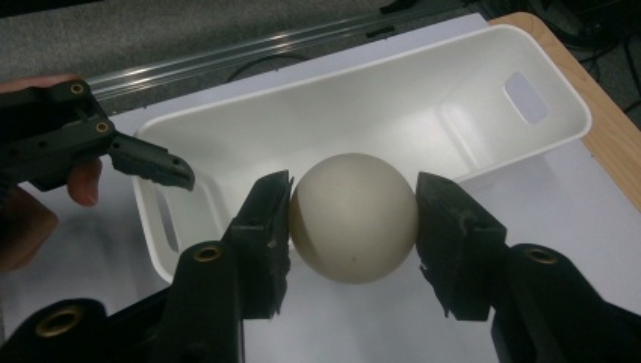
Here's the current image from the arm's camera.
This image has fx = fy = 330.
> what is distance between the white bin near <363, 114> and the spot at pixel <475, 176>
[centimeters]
Approx. 11.1 cm
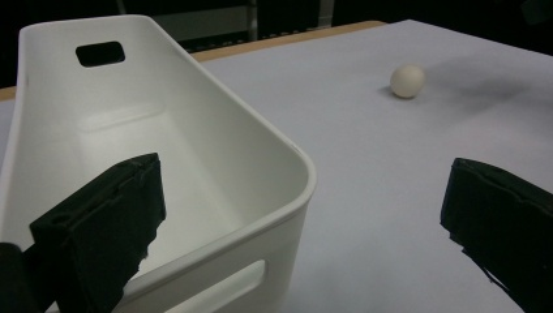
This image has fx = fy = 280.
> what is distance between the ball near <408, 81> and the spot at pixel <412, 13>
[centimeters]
Approx. 67.0 cm
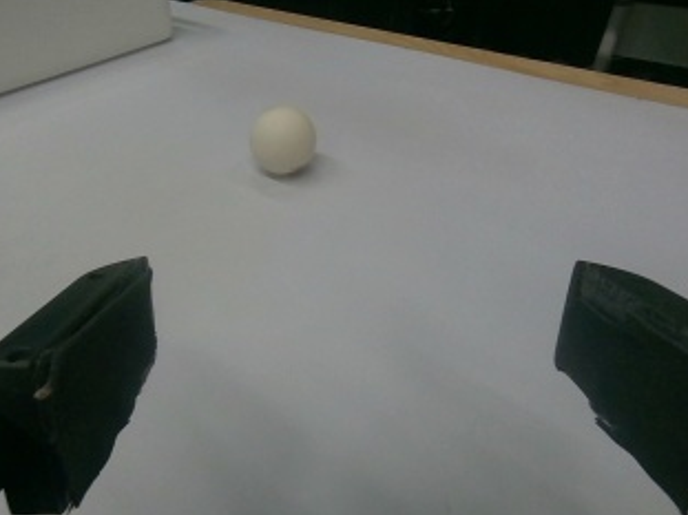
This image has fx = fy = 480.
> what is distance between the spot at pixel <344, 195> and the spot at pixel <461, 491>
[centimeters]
Approx. 17.2 cm
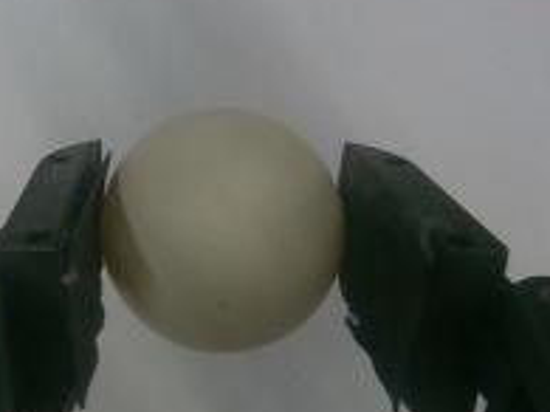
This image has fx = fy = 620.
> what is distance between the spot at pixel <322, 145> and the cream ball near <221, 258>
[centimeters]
Approx. 16.9 cm
